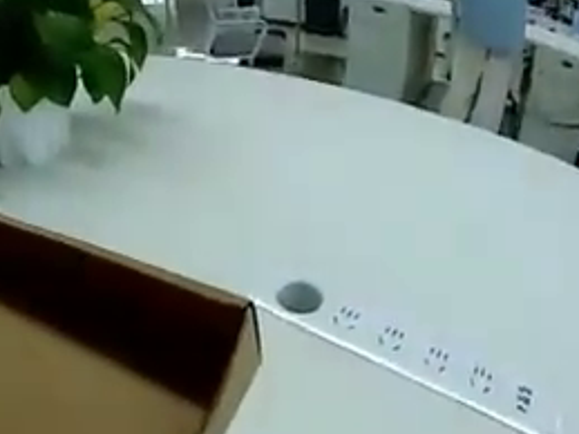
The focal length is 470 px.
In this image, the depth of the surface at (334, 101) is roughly 83.1 centimetres.
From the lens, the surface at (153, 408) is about 15.6 centimetres away.
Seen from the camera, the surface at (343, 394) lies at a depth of 31.9 centimetres.
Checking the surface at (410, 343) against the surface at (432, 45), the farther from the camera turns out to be the surface at (432, 45).
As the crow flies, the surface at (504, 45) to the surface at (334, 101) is 183.7 centimetres.
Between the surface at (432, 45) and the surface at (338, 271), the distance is 312.0 centimetres.
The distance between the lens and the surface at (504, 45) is 216.0 centimetres.
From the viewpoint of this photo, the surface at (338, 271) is 43.4 centimetres away.
